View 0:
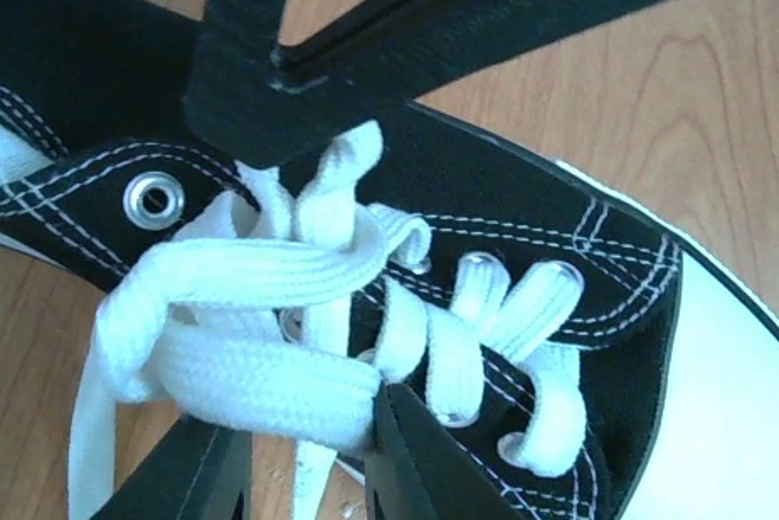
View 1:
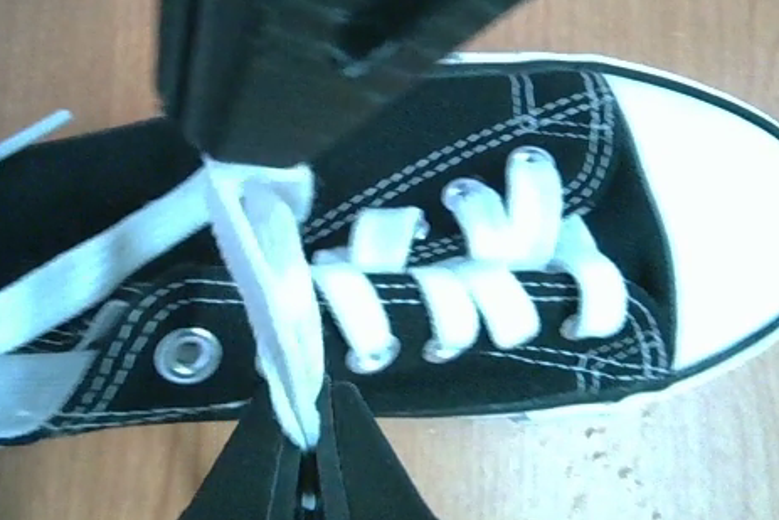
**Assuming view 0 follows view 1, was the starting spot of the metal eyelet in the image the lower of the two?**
yes

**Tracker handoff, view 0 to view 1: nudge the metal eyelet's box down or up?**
down

